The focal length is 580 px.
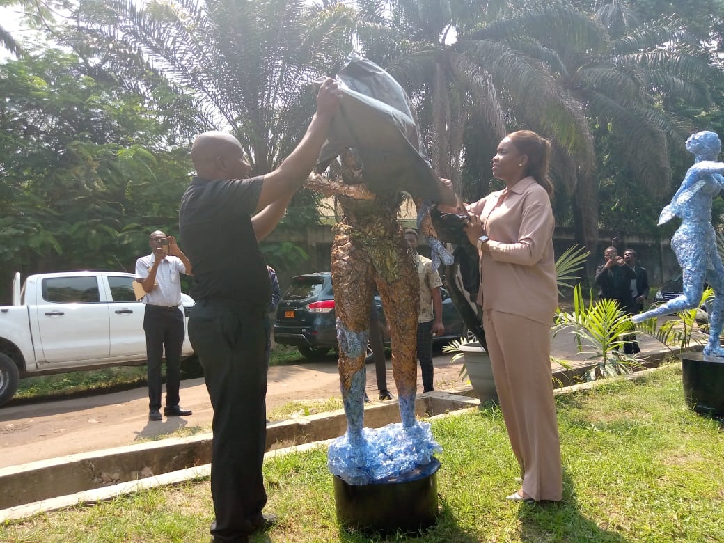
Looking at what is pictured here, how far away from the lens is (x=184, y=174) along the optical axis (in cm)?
1182

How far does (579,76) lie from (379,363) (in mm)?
14933

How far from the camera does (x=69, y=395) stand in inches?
324

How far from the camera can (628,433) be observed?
4223 millimetres

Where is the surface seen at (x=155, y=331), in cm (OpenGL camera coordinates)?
(-214, -63, -599)

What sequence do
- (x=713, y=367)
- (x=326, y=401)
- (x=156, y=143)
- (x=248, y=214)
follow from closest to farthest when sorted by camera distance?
1. (x=248, y=214)
2. (x=713, y=367)
3. (x=326, y=401)
4. (x=156, y=143)

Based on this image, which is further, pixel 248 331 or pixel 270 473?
pixel 270 473

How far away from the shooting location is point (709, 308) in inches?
211

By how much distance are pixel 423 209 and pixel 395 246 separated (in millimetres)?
256

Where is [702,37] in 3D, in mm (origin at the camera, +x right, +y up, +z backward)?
(12279, 8458, -20844)

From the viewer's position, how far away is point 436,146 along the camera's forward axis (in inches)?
538

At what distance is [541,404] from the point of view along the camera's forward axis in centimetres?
296

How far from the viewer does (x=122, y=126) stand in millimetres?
11641

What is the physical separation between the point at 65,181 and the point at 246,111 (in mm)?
4156

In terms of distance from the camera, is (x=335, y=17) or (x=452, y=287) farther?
(x=335, y=17)

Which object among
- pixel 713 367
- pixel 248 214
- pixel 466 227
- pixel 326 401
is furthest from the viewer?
pixel 326 401

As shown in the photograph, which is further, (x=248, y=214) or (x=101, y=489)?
(x=101, y=489)

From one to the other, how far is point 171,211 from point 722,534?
35.4ft

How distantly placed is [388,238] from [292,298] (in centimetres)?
721

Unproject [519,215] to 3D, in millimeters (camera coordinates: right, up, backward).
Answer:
(834, 297, -3055)

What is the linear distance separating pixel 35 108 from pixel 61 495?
9.18 meters

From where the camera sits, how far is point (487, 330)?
3.18m

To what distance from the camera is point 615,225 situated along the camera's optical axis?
23500mm
